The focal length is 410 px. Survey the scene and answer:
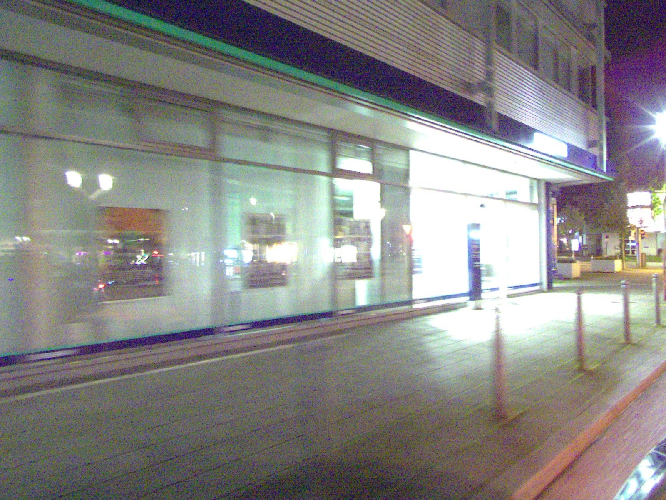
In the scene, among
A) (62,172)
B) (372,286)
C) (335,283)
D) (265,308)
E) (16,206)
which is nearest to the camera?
(16,206)

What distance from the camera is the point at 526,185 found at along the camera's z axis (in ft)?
43.0

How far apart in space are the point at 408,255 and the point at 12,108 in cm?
692

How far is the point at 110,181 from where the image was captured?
5.41 metres

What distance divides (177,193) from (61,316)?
6.98 ft

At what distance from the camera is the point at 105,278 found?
17.1 ft

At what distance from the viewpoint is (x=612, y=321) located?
7.57m

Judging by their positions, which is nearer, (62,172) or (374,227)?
(62,172)

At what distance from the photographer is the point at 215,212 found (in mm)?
6444

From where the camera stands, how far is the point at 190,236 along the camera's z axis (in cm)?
617

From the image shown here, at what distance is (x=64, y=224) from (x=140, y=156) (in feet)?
4.99

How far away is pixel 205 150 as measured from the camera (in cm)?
566

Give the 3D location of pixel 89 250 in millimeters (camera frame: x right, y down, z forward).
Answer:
(-2920, 9, 4944)

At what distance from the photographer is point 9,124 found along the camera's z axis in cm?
434

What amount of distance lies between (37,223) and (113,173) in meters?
1.24

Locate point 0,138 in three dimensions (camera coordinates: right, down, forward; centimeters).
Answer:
(-347, -112, 430)

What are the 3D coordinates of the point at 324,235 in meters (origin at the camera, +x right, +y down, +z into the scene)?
(-0.15, -0.27, 7.92)

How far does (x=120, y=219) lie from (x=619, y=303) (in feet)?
35.5

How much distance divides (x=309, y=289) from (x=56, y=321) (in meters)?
4.05

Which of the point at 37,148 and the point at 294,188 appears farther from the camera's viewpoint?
the point at 294,188

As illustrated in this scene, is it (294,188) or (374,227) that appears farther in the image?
(374,227)

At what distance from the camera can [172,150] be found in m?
5.33

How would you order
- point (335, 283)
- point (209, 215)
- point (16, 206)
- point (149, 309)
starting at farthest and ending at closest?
point (335, 283)
point (209, 215)
point (149, 309)
point (16, 206)
